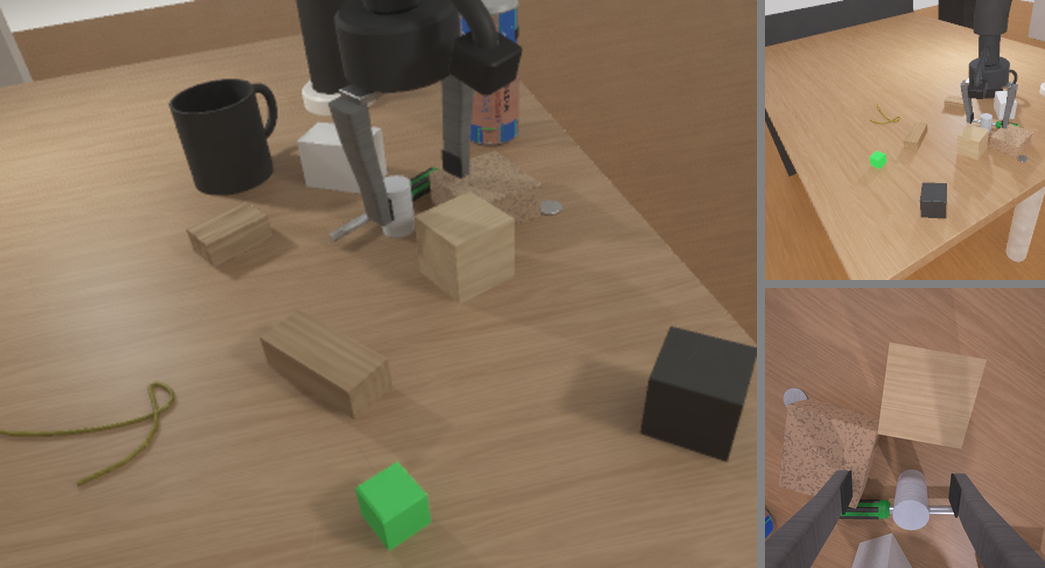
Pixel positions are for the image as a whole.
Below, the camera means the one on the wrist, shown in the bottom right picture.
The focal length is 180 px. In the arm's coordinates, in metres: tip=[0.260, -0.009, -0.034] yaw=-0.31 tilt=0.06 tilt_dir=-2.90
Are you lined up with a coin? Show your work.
Coin: pixel (794, 396)
Spot straight below the gripper: (904, 460)
Offset right in the image ≈ -0.096 m
Offset up in the image ≈ 0.056 m
Image right, in the arm's axes = (cos(yaw), sin(yaw)) = (cos(-0.31), sin(-0.31)) = (0.952, -0.305)
Image up, in the arm's axes = (-sin(yaw), cos(yaw)) = (0.305, 0.952)
Move = offset right · image right + offset up · image up = -0.096 · (0.952, -0.305) + 0.056 · (0.305, 0.952) = (-0.074, 0.083) m
New position = tip + move = (0.260, -0.009) + (-0.074, 0.083) = (0.186, 0.074) m
Length of the move = √((-0.074)² + 0.083²) = 0.111 m
Lined up (within 0.02 m)? 0.111 ≥ 0.02, so no
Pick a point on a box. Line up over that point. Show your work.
Box: pixel (826, 447)
Spot straight below the gripper: (904, 460)
Offset right in the image ≈ -0.057 m
Offset up in the image ≈ 0.024 m
Image right, in the arm's axes = (cos(yaw), sin(yaw)) = (cos(-0.31), sin(-0.31)) = (0.952, -0.305)
Image up, in the arm's axes = (-sin(yaw), cos(yaw)) = (0.305, 0.952)
Move = offset right · image right + offset up · image up = -0.057 · (0.952, -0.305) + 0.024 · (0.305, 0.952) = (-0.047, 0.040) m
New position = tip + move = (0.260, -0.009) + (-0.047, 0.040) = (0.213, 0.031) m
Length of the move = √((-0.047)² + 0.040²) = 0.062 m
Already lined up (within 0.02 m)? 0.062 ≥ 0.02, so no
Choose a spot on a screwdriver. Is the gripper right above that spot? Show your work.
Screwdriver: pixel (884, 510)
Spot straight below the gripper: (904, 460)
Offset right in the image ≈ -0.015 m
Offset up in the image ≈ -0.044 m
Image right, in the arm's axes = (cos(yaw), sin(yaw)) = (cos(-0.31), sin(-0.31)) = (0.952, -0.305)
Image up, in the arm's axes = (-sin(yaw), cos(yaw)) = (0.305, 0.952)
Move = offset right · image right + offset up · image up = -0.015 · (0.952, -0.305) + (-0.044) · (0.305, 0.952) = (-0.028, -0.037) m
New position = tip + move = (0.260, -0.009) + (-0.028, -0.037) = (0.232, -0.046) m
Length of the move = √((-0.028)² + (-0.037)²) = 0.046 m
Lined up (within 0.02 m)? 0.046 ≥ 0.02, so no
